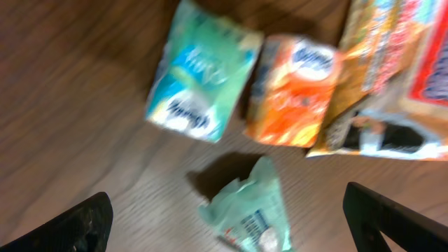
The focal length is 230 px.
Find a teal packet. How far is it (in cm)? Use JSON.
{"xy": [212, 47], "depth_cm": 12.8}
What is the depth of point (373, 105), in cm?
16.1
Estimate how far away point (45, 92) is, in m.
0.142
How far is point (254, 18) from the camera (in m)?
0.159
